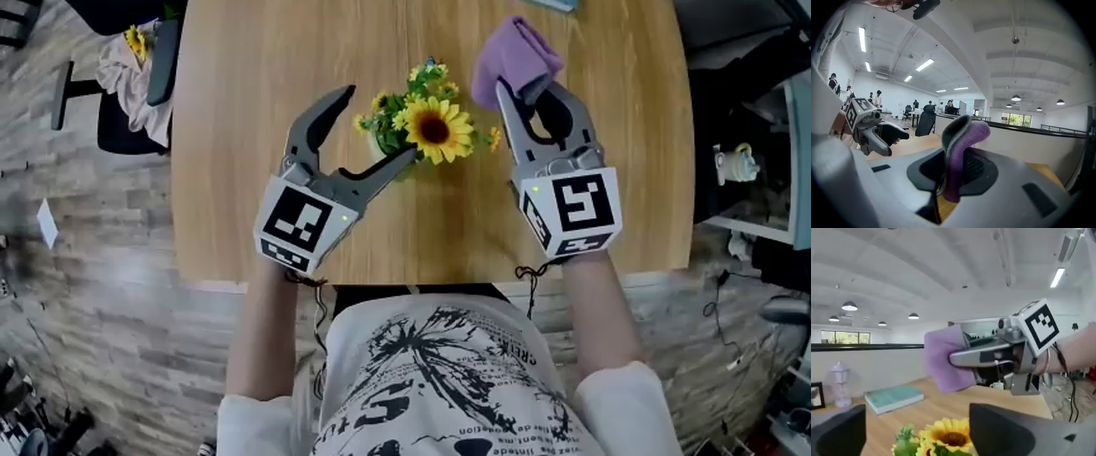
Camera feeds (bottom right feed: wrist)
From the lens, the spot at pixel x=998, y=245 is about 2.8 meters away.
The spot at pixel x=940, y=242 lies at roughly 2.7 meters from the camera.
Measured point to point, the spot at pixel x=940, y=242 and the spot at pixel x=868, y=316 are 4.8 meters apart.
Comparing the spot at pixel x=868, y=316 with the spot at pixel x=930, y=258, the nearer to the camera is the spot at pixel x=930, y=258.
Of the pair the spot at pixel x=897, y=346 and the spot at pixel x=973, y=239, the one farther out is the spot at pixel x=973, y=239.
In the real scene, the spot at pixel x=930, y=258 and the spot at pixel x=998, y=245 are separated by 2.0 meters, point to point.
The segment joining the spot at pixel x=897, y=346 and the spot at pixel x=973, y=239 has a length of 3.5 meters.
